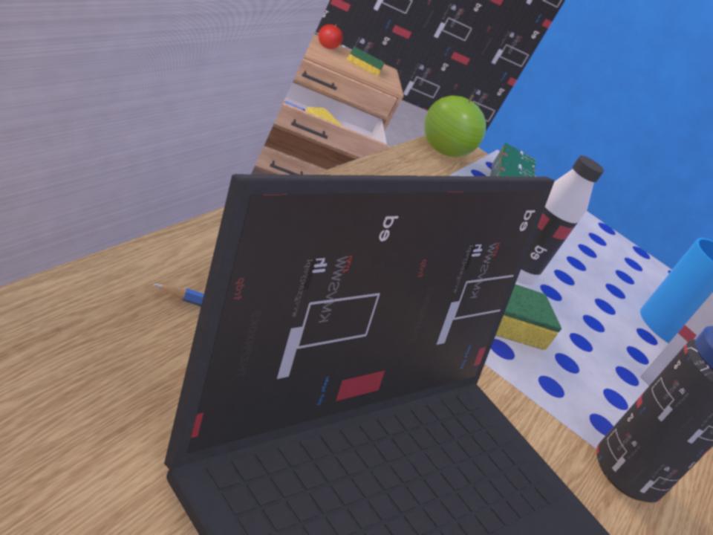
real distance the bottle at (560, 216) to the laptop at (362, 363): 38.5 centimetres.
the laptop at (362, 363)/the bottle at (560, 216) farther from lens: The bottle.
the spot at pixel (702, 374) camera depth: 64.8 centimetres.
measured depth of the spot at pixel (466, 382): 70.9 centimetres.
